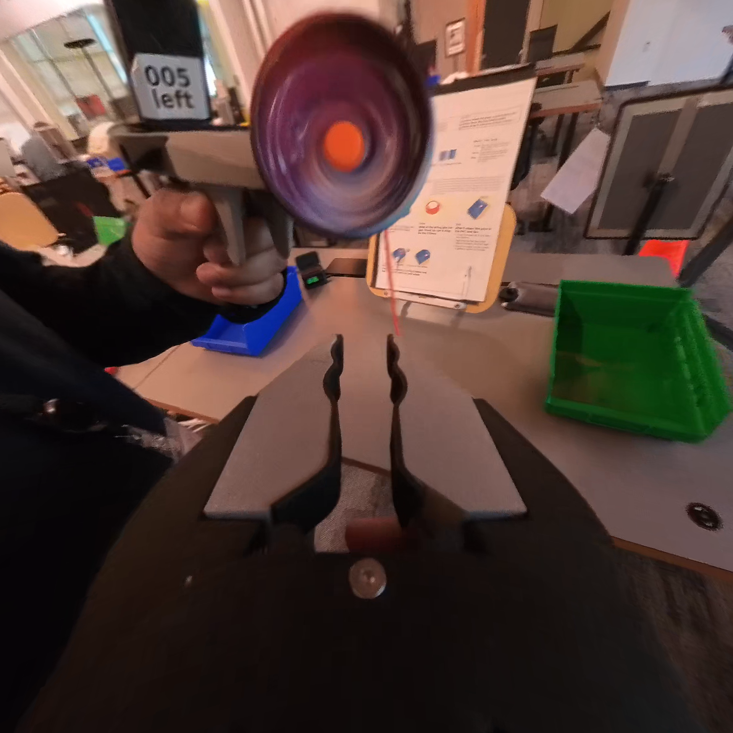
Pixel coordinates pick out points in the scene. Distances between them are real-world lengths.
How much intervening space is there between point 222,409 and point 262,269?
576 mm

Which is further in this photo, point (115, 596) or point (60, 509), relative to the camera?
point (60, 509)

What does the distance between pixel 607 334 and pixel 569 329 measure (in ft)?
0.226

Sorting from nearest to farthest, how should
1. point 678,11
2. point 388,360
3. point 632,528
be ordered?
point 388,360 → point 632,528 → point 678,11

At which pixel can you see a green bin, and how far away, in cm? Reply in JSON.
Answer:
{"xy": [630, 365], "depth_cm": 58.9}

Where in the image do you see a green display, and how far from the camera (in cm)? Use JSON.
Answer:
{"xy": [313, 270], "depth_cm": 95.5}

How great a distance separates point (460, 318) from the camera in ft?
2.527

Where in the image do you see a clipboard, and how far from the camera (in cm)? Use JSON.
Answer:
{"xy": [504, 254], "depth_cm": 66.4}

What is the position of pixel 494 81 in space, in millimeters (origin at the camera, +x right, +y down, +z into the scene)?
(266, -594, 640)

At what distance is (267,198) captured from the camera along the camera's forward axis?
16.9 cm

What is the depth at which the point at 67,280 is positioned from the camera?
302mm

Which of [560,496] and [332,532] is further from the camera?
[332,532]

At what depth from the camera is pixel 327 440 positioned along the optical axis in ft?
0.262

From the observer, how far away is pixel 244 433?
82mm

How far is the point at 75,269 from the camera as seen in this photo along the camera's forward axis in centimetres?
30.8

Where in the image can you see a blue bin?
(254,329)

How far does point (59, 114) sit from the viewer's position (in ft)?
15.784

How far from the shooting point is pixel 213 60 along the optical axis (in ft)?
16.006

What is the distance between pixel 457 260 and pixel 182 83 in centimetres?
61.9

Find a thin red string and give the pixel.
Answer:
[391,284]

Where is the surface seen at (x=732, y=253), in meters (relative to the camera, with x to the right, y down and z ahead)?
(2.232, -0.687, 1.874)

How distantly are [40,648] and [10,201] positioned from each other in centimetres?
187.6
